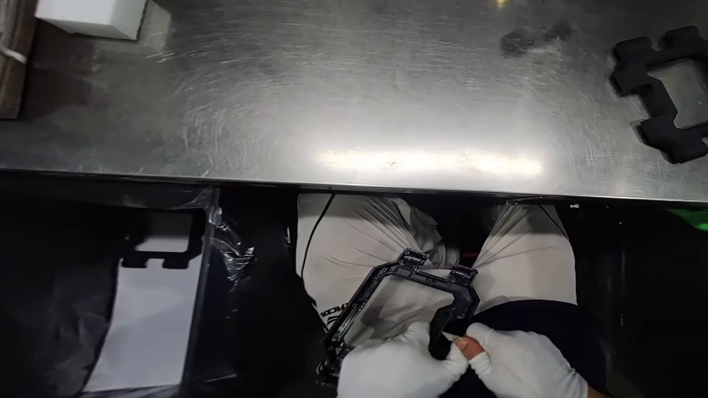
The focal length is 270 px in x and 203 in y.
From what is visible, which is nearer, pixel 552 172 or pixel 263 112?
pixel 552 172

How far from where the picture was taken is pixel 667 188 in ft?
0.591

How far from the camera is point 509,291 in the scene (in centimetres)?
35.6

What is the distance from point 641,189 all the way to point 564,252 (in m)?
0.236

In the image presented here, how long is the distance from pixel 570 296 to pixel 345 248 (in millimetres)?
367

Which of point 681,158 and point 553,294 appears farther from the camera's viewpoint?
point 553,294

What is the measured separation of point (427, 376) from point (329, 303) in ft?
0.689

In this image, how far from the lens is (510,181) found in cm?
24.1

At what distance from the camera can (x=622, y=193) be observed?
197 mm

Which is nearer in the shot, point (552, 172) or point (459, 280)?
point (552, 172)

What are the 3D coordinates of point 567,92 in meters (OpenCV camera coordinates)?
(0.211, -0.157, 0.230)

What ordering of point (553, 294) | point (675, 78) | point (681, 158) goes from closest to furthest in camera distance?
point (681, 158)
point (675, 78)
point (553, 294)

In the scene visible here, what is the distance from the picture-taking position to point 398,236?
0.443m

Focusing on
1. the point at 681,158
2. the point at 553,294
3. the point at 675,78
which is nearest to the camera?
the point at 681,158

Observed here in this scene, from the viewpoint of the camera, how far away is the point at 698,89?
0.595 feet

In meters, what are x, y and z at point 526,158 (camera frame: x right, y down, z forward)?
(0.163, -0.058, 0.236)

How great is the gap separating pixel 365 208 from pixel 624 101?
0.391 metres

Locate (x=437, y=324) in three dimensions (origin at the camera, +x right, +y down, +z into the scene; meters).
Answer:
(0.086, 0.196, 0.303)

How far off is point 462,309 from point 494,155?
24.5 cm

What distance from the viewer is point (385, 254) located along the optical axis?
42.2cm

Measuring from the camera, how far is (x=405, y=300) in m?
0.386

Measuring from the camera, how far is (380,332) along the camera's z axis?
15.40 inches

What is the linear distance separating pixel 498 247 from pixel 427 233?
0.169 metres
